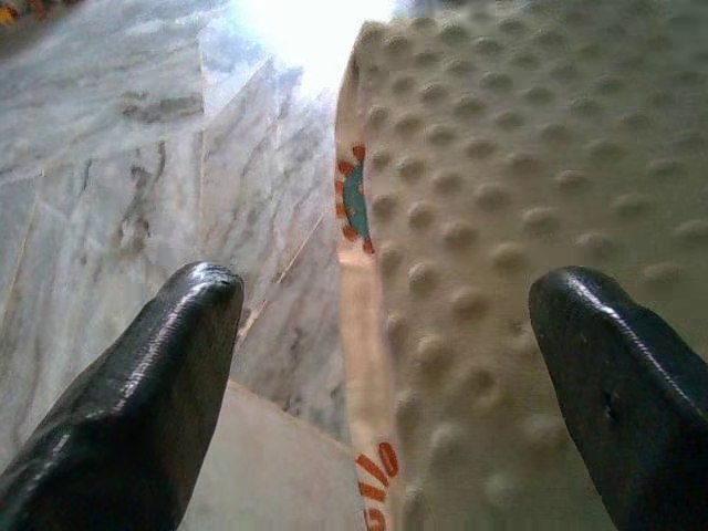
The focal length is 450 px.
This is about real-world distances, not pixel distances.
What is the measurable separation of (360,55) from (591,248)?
0.136m

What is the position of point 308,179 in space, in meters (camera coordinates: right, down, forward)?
(-0.084, -0.141, 0.736)

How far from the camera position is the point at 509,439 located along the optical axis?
0.339ft

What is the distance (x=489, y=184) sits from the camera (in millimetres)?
151

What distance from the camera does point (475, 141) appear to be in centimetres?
16.2

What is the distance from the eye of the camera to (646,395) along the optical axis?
6.4cm

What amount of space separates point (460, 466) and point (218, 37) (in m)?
1.072

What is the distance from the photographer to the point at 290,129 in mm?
796

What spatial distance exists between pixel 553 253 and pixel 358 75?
0.121 m

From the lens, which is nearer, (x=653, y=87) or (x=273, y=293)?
(x=653, y=87)

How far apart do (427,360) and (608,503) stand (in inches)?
2.21

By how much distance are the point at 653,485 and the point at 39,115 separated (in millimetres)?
1164

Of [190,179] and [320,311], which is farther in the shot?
[190,179]

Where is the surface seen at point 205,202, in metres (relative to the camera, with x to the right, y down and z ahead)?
(-0.254, -0.104, 0.742)

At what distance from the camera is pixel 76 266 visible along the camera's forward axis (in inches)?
28.15

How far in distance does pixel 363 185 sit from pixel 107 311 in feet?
2.036

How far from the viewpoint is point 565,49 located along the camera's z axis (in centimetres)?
18.5

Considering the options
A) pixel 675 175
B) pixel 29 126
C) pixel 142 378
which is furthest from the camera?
pixel 29 126

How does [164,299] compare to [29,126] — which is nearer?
[164,299]

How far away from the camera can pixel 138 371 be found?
0.061 meters

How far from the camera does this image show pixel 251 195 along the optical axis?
73.7cm

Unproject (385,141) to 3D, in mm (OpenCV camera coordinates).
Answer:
(10, -48, 175)

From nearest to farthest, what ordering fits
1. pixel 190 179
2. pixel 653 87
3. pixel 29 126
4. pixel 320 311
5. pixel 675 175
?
pixel 675 175
pixel 653 87
pixel 320 311
pixel 190 179
pixel 29 126
